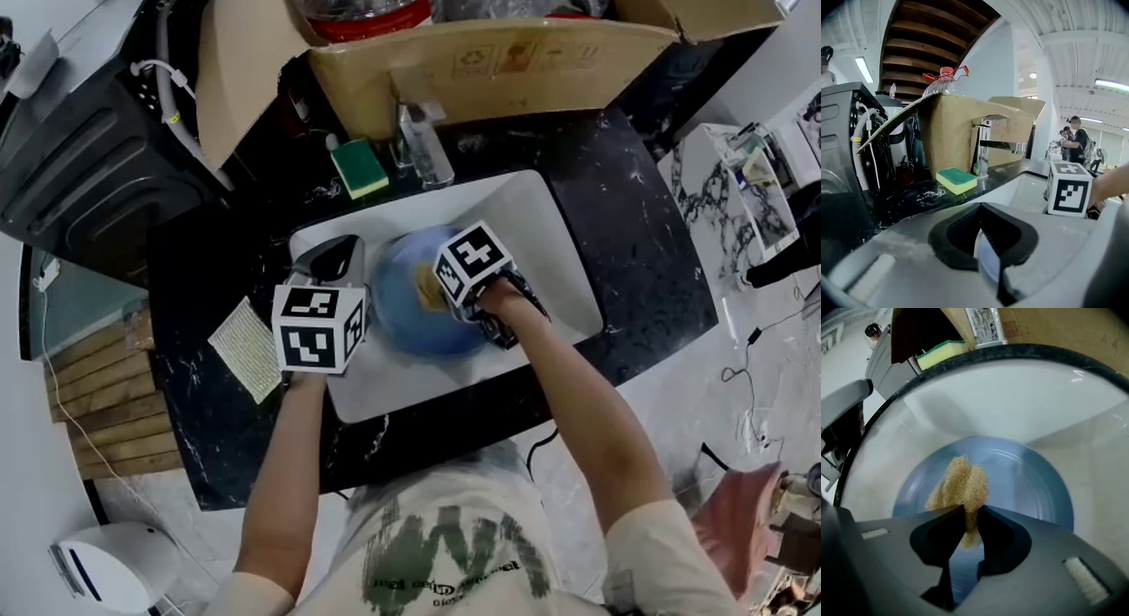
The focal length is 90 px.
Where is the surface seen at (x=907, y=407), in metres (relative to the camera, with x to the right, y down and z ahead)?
(-0.165, -0.133, 0.170)

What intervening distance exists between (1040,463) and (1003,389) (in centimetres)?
11.5

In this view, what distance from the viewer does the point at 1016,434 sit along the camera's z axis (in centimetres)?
13.9

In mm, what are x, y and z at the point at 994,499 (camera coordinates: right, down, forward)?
(31, 62, 142)

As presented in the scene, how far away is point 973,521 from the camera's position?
10.0 centimetres

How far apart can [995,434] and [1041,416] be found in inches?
3.22

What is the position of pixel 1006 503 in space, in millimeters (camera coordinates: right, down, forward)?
(50, 65, 134)

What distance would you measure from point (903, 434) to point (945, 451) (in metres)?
0.116

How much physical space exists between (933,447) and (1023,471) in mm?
190

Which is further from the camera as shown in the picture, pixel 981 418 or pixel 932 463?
pixel 932 463

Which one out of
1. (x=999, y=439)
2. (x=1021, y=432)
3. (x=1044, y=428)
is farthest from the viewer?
(x=999, y=439)

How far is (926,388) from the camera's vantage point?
0.405 feet

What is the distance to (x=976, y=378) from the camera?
3.59 inches

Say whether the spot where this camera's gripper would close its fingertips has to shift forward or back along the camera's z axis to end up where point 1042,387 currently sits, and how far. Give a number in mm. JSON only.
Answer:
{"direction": "back", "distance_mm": 37}

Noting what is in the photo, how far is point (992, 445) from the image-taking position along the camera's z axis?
0.538 feet

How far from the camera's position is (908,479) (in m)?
0.153

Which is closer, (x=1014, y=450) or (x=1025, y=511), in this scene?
(x=1025, y=511)

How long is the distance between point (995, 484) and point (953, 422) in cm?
14.2

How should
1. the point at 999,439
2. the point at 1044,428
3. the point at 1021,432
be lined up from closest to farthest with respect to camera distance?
1. the point at 1044,428
2. the point at 1021,432
3. the point at 999,439

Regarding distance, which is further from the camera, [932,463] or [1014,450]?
[932,463]

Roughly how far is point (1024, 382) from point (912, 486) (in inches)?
9.32

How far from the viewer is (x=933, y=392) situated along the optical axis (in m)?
0.127

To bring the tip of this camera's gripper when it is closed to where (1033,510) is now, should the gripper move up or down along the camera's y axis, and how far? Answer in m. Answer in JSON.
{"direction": "down", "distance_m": 0.021}

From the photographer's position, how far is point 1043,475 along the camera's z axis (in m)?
0.115

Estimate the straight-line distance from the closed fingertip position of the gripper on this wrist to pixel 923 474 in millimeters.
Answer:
110

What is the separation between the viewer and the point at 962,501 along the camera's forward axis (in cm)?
10.1

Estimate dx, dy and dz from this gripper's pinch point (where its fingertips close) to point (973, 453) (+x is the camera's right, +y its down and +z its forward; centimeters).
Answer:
(0.6, -6.7, 6.5)
